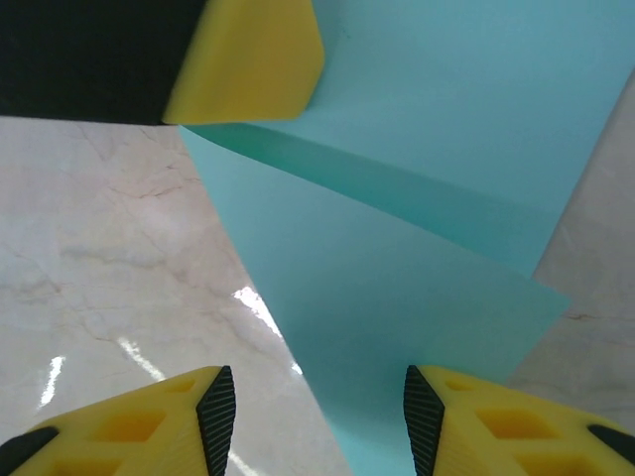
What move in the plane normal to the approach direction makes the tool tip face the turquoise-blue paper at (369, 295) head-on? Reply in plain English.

Slide 0.5 inches to the right and 0.6 inches up.

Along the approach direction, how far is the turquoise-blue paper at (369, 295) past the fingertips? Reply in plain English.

About 0.7 inches, forward only.

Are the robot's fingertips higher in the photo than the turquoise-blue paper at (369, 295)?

No.

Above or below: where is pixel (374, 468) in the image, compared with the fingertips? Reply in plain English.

In the image, pixel (374, 468) is below the fingertips.

